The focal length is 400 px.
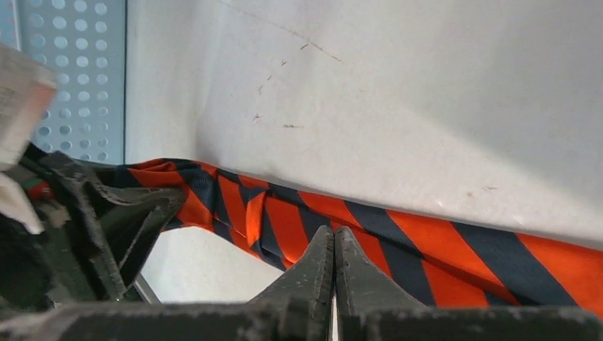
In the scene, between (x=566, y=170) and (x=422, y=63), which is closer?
(x=566, y=170)

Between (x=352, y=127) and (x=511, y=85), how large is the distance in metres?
0.083

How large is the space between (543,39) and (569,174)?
0.052 m

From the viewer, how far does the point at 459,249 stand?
0.576 feet

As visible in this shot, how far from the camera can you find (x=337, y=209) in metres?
0.225

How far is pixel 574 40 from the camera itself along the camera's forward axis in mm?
138

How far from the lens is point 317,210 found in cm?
23.4

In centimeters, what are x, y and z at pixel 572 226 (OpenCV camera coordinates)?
(10.5, 2.2, 14.5)

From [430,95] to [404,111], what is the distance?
16mm

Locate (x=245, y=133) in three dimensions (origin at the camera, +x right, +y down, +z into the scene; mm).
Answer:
(-38, -25, 280)

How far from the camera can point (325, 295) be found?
0.277 ft

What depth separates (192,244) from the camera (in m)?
0.356

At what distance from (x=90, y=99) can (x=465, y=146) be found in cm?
33.4

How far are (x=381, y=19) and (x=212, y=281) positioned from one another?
24.9cm

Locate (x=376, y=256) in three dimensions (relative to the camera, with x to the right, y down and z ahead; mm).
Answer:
(39, 45, 203)

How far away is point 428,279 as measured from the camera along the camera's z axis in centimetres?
18.5

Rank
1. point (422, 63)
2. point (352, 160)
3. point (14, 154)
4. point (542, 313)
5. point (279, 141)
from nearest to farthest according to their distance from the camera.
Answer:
1. point (542, 313)
2. point (14, 154)
3. point (422, 63)
4. point (352, 160)
5. point (279, 141)

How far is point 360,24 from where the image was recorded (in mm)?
202

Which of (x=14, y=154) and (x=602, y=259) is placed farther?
(x=14, y=154)

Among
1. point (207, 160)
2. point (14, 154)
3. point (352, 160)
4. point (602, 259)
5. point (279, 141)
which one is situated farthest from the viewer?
point (207, 160)

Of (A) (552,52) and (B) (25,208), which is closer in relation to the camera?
(A) (552,52)

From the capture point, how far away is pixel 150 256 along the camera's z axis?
420mm

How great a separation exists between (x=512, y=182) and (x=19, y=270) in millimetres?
216
